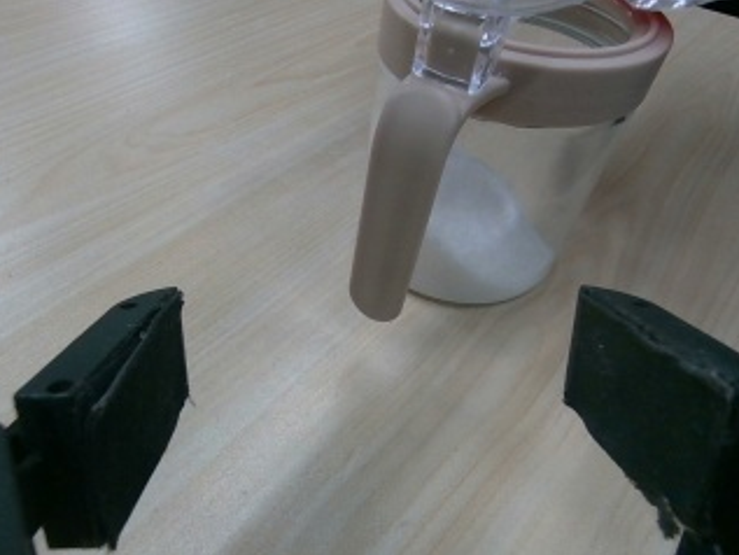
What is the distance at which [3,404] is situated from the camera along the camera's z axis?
0.143 m

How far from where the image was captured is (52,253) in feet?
0.603

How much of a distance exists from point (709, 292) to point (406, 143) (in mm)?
163

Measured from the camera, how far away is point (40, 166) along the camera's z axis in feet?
0.707

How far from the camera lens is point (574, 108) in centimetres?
12.7

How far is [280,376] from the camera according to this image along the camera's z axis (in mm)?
161

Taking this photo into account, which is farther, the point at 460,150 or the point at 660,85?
the point at 660,85

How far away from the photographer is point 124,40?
0.990 ft

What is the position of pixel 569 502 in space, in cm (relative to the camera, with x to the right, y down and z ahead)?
(5.6, 6.4, 14.6)

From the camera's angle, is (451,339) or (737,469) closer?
(737,469)

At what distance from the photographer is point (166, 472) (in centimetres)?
13.7

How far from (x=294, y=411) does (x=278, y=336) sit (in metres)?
0.028

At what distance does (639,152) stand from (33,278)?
0.291m

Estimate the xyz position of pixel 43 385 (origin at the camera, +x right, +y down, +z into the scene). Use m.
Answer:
(-0.040, 0.013, 0.060)

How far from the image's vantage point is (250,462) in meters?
0.141

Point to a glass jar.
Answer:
(495, 183)

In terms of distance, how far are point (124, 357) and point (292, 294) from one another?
0.377 feet

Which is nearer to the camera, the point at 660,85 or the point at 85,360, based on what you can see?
the point at 85,360
